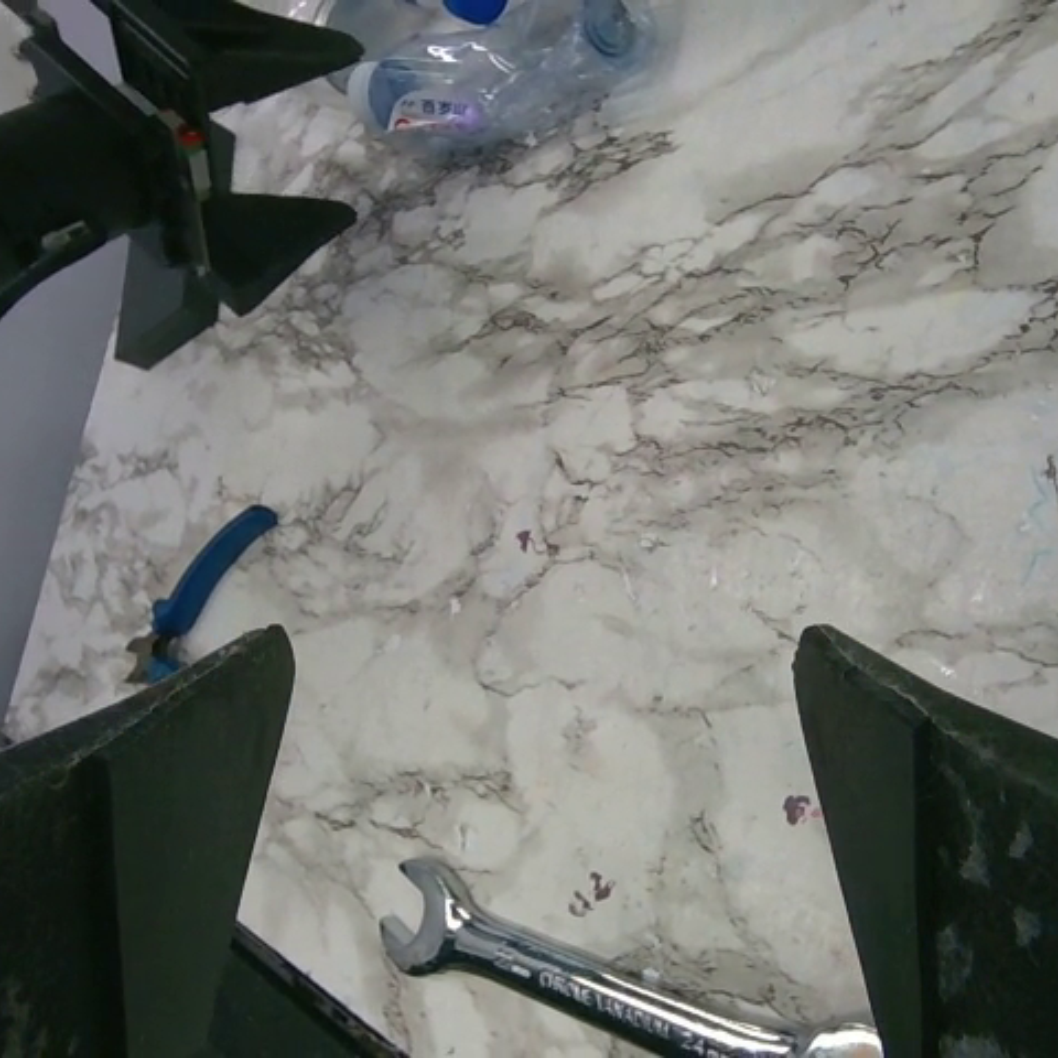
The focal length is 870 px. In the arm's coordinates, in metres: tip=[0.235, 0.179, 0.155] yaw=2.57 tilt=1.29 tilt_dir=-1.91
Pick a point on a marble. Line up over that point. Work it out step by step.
Marble: at (867, 329)
Spot straight below the gripper: (862, 722)
Offset right in the image ≈ 0.019 m
Offset up in the image ≈ 0.122 m
Image right, in the arm's axes = (cos(yaw), sin(yaw)) = (cos(2.57), sin(2.57)) = (-0.841, 0.541)
Image up, in the arm's axes = (-sin(yaw), cos(yaw)) = (-0.541, -0.841)
Move = offset right × image right + offset up × image up = 0.019 × (-0.841, 0.541) + 0.122 × (-0.541, -0.841) = (-0.082, -0.092) m
Target = tip + move = (0.235, 0.179) + (-0.082, -0.092) = (0.153, 0.087) m
Distance to move = √((-0.082)² + (-0.092)²) = 0.123 m
Lined up before moving (within 0.02 m)? 0.123 ≥ 0.02, so no
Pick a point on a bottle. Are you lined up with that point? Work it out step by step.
Bottle: at (514, 78)
Spot straight below the gripper: (862, 722)
Offset right in the image ≈ -0.130 m
Offset up in the image ≈ 0.323 m
Image right, in the arm's axes = (cos(yaw), sin(yaw)) = (cos(2.57), sin(2.57)) = (-0.841, 0.541)
Image up, in the arm's axes = (-sin(yaw), cos(yaw)) = (-0.541, -0.841)
Move = offset right × image right + offset up × image up = -0.130 × (-0.841, 0.541) + 0.323 × (-0.541, -0.841) = (-0.065, -0.342) m
Target = tip + move = (0.235, 0.179) + (-0.065, -0.342) = (0.170, -0.163) m
Distance to move = √((-0.065)² + (-0.342)²) = 0.348 m
Lined up (within 0.02 m)? 0.348 ≥ 0.02, so no
